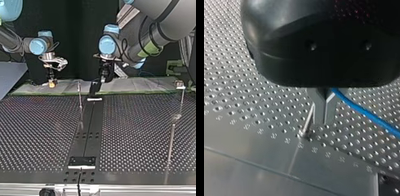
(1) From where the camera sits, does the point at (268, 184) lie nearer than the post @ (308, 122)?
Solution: yes
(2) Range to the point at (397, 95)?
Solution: The camera is 0.520m from the point at (397, 95).
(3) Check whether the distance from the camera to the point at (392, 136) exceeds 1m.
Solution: no
